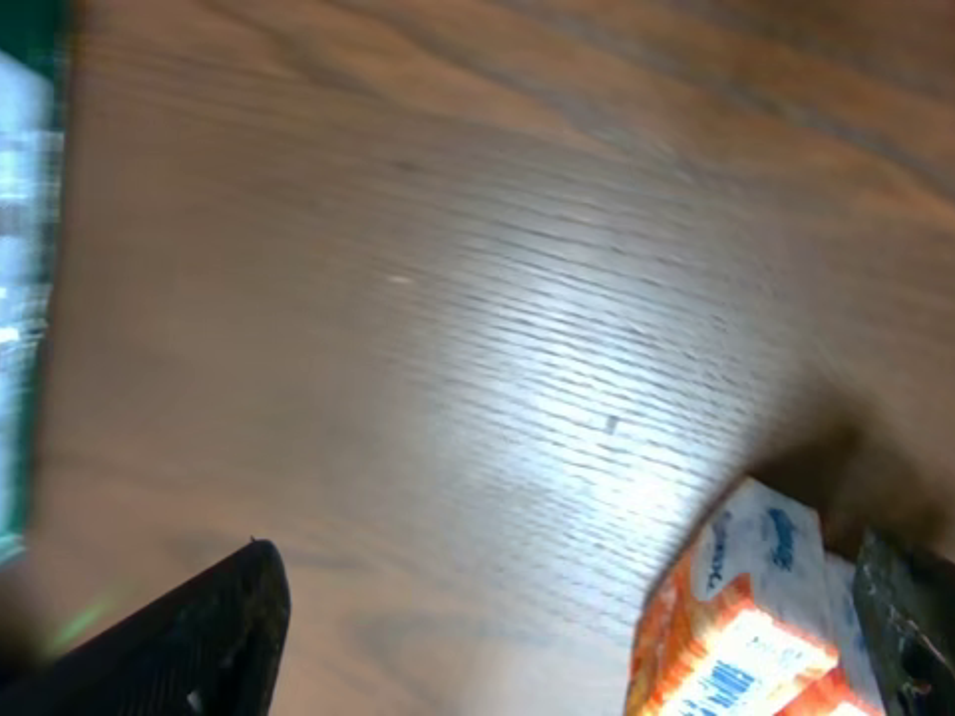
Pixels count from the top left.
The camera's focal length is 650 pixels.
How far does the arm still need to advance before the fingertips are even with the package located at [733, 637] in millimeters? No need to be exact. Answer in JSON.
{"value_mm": 38}
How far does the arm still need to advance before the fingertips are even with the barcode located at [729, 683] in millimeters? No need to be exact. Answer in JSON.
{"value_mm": 37}
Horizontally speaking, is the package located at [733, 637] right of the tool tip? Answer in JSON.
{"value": true}
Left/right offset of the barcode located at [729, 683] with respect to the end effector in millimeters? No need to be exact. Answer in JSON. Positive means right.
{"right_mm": 42}
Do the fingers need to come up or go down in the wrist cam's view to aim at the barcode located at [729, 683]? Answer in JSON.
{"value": "down"}
